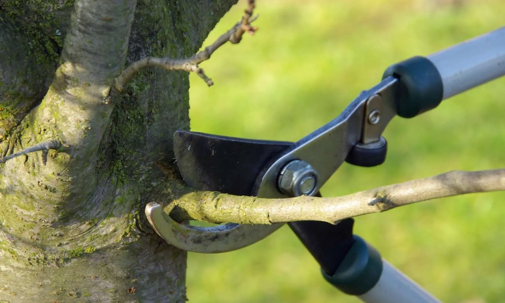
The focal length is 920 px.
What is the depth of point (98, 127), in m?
0.474
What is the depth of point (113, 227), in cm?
51.0
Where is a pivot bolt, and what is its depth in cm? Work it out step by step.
Pixel: (298, 178)
Edges: (277, 180), (317, 177)
Apparent span = sqrt((317 - 277)^2 + (180 - 177)^2) = 40 px
Real span ≈ 2.5 cm
Depth = focal length * real span / apparent span = 920 * 2.5 / 40 = 57.5 cm
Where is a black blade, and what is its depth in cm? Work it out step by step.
Pixel: (223, 160)
Edges: (175, 158), (291, 146)
Apparent span = sqrt((291 - 175)^2 + (158 - 146)^2) = 117 px
Real span ≈ 7.0 cm
Depth = focal length * real span / apparent span = 920 * 7.0 / 117 = 55.0 cm
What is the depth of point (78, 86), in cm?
46.7
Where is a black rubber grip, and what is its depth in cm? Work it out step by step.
Pixel: (416, 86)
Edges: (411, 57), (422, 112)
Apparent span = sqrt((422 - 411)^2 + (112 - 57)^2) = 56 px
Real span ≈ 3.8 cm
Depth = focal length * real span / apparent span = 920 * 3.8 / 56 = 62.4 cm
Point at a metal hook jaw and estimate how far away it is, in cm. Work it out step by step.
Pixel: (205, 234)
Edges: (151, 225), (278, 228)
Apparent span = sqrt((278 - 151)^2 + (228 - 225)^2) = 127 px
Real span ≈ 7.4 cm
Depth = focal length * real span / apparent span = 920 * 7.4 / 127 = 53.6 cm
